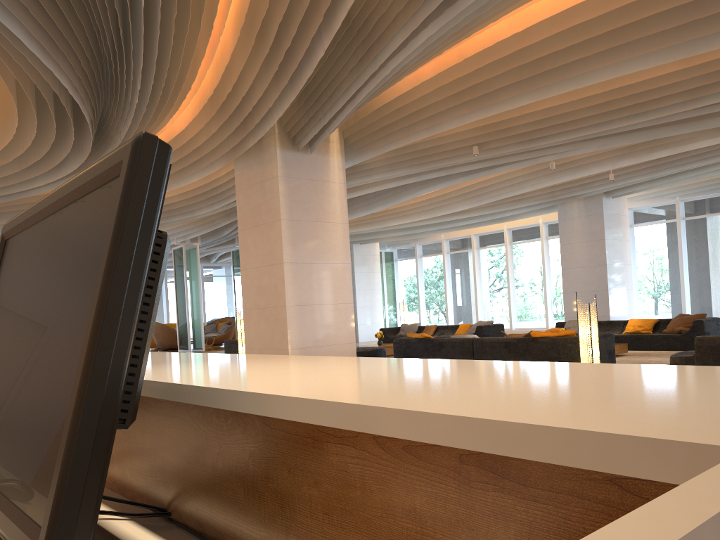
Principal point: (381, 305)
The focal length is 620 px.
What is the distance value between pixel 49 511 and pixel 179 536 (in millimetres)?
335

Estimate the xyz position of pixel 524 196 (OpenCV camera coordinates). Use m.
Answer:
(3.54, -2.70, 15.40)

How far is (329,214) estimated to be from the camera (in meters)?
9.55

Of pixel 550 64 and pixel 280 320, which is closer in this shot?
pixel 550 64

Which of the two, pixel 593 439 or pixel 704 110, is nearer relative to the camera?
pixel 593 439

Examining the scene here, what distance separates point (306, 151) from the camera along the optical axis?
931 cm

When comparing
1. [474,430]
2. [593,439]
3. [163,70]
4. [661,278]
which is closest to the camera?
[593,439]

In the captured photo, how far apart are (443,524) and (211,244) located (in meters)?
20.7

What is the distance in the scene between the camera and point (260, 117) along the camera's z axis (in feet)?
25.5

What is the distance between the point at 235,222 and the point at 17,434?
1620 cm

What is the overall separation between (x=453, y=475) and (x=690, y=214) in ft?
58.3

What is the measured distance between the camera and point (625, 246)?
1576cm

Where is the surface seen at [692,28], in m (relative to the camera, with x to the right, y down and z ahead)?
(3.05, -2.72, 6.10)

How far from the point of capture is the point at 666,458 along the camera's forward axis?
0.29 meters

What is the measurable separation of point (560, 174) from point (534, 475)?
1298 centimetres

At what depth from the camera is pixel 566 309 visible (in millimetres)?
15955

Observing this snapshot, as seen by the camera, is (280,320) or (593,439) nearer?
(593,439)

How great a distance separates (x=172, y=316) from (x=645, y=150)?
65.5 feet

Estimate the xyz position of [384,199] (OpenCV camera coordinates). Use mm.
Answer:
(62, -2482, 14508)

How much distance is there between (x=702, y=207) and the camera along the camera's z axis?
1592 cm

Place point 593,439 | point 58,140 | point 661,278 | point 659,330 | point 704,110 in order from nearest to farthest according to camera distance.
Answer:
1. point 593,439
2. point 704,110
3. point 58,140
4. point 659,330
5. point 661,278

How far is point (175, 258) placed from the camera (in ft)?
62.3

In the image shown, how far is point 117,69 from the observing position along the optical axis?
6479mm
